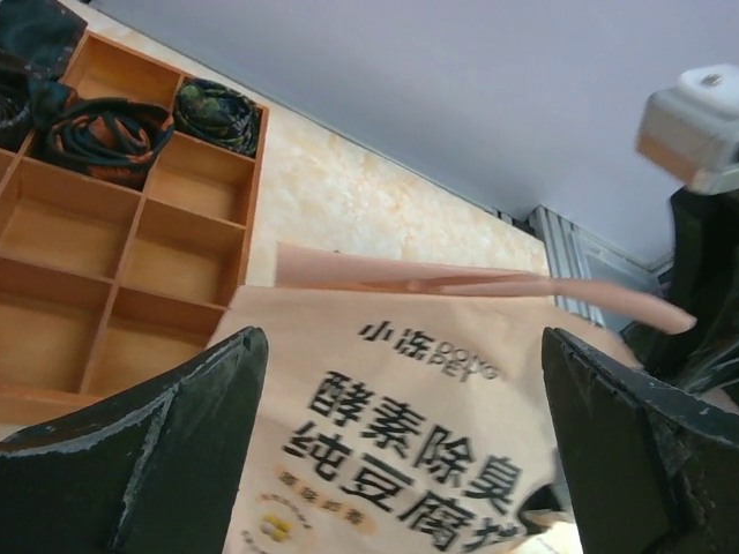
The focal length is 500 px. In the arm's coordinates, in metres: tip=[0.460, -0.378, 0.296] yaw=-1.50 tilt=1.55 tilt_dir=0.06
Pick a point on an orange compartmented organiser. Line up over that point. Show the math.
Orange compartmented organiser: pixel (75, 274)
Spot straight below the gripper: (313, 430)
Error right in the picture: about -0.136 m
Error up in the picture: about 0.131 m
Picture right, in the arm's axes = (cos(yaw), sin(yaw)) = (cos(-1.50), sin(-1.50)) = (0.071, -0.997)
Picture up, in the arm's axes = (-sin(yaw), cos(yaw)) = (0.997, 0.071)
Move = error right * picture right + error up * picture up = -0.136 * (0.071, -0.997) + 0.131 * (0.997, 0.071) = (0.121, 0.145) m
Target = tip + move = (0.460, -0.378) + (0.121, 0.145) = (0.581, -0.233) m
Distance to move = sqrt(0.121^2 + 0.145^2) = 0.189 m
Already lined up (within 0.02 m)? 0.189 >= 0.02, so no
